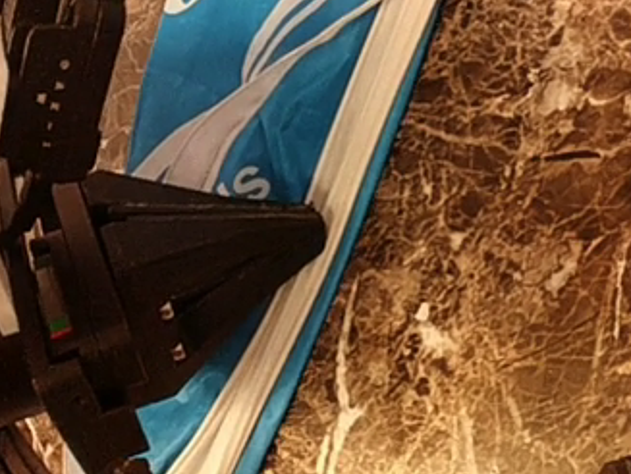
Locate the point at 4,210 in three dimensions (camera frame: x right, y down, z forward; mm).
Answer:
(-89, -6, 176)

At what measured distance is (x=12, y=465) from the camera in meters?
0.452

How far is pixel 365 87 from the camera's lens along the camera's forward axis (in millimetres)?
222

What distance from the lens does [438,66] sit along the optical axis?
0.212 meters

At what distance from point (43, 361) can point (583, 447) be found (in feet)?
0.449

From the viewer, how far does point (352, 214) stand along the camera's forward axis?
8.71 inches

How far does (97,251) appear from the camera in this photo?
172 mm

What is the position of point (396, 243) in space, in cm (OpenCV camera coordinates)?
(2.6, 0.2, 21.3)

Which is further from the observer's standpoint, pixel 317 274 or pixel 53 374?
pixel 317 274

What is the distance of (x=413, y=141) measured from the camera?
0.215 meters

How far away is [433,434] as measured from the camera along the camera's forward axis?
0.189 meters

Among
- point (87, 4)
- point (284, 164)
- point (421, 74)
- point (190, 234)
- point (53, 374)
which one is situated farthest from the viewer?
point (284, 164)

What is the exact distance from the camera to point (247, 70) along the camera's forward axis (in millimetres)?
265

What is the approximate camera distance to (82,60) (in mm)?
130

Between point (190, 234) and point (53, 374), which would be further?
point (190, 234)

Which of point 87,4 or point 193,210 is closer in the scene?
point 87,4

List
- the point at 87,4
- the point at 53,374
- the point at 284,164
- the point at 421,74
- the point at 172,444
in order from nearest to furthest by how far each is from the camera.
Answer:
1. the point at 87,4
2. the point at 53,374
3. the point at 421,74
4. the point at 284,164
5. the point at 172,444

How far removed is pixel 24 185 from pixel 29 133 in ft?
0.163

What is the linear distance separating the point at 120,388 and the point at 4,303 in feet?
0.125

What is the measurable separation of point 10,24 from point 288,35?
0.147m

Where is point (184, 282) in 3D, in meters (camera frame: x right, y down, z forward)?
(-0.037, 0.013, 0.187)

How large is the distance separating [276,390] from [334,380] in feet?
0.086

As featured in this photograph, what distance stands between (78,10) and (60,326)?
0.256 feet
